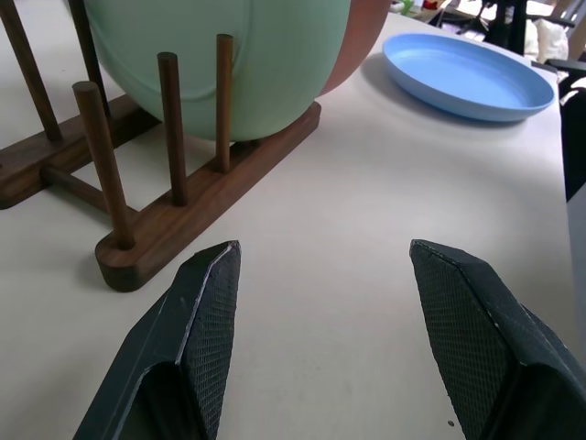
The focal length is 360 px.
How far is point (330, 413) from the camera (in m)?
0.148
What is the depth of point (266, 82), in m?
0.183
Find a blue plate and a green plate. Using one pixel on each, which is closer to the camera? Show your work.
Blue plate: at (461, 77), depth ≈ 44.5 cm
Green plate: at (287, 40), depth ≈ 16.6 cm
Comparison: 16.6 < 44.5
Answer: green plate
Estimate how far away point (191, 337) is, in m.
0.064
